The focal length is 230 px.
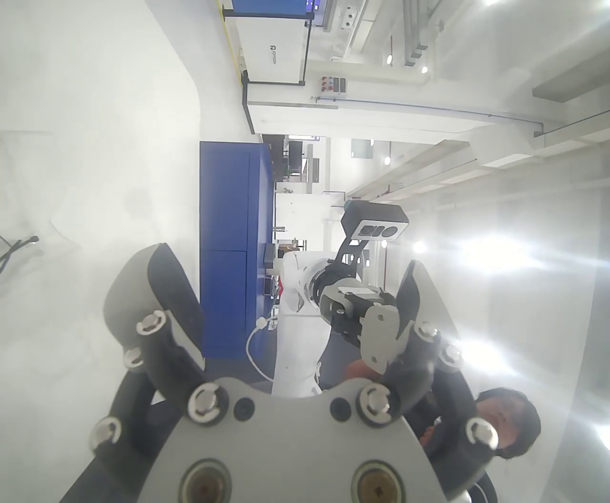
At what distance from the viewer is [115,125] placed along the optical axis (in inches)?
10.69

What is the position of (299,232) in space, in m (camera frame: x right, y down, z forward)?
(0.086, -0.569, 6.935)

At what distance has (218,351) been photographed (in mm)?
646

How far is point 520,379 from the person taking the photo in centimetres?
357.5

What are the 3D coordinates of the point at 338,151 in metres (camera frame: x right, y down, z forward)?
(1.223, -2.928, 6.614)

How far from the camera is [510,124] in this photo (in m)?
3.80

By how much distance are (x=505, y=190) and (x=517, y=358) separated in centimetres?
300.1

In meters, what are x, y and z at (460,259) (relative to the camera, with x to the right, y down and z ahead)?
(3.457, 0.168, 4.700)

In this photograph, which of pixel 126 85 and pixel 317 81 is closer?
pixel 126 85

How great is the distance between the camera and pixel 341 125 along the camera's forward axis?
437.8 centimetres

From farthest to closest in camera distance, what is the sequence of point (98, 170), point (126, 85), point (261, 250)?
point (261, 250) → point (126, 85) → point (98, 170)

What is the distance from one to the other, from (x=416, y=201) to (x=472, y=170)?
1647mm

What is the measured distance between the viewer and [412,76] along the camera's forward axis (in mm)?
3905

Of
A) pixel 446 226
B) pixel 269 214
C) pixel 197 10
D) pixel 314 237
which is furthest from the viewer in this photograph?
pixel 314 237

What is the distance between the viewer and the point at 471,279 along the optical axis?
4.44 metres

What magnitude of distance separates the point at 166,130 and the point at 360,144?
7.17 m

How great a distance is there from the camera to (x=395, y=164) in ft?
19.47

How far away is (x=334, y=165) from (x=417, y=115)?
9.602 feet

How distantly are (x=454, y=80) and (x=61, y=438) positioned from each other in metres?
5.82

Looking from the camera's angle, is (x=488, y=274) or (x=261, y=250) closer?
(x=261, y=250)

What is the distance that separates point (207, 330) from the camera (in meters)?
0.64

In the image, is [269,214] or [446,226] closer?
[269,214]

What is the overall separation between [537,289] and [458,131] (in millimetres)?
3144
